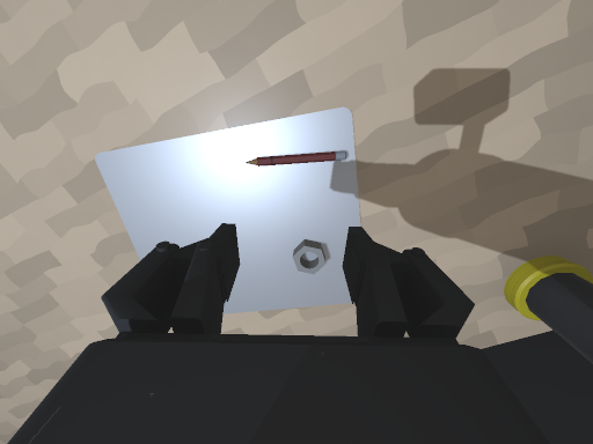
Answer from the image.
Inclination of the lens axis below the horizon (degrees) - 69 deg
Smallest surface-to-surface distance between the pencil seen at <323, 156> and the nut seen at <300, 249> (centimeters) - 10.1 cm
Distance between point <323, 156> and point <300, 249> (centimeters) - 11.7 cm
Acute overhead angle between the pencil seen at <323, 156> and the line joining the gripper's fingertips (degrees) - 6 deg
